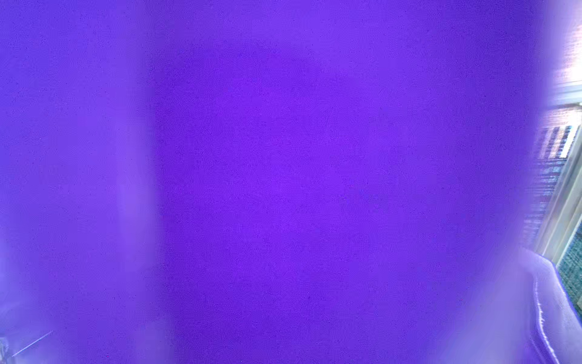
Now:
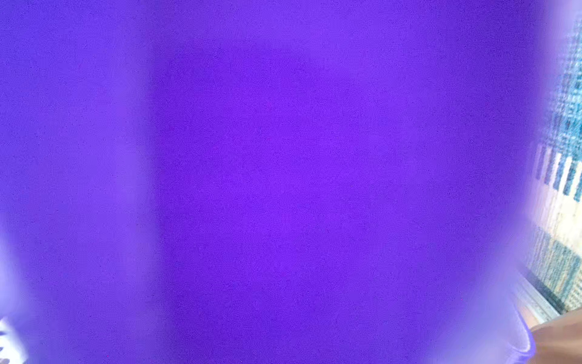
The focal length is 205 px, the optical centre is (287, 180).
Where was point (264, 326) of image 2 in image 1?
moved
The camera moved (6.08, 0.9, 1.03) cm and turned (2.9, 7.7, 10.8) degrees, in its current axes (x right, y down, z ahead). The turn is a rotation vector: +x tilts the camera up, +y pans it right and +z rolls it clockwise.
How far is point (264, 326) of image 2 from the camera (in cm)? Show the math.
Match in image 1: it moved, so can't triangulate
Depth ≈ 5.5 cm
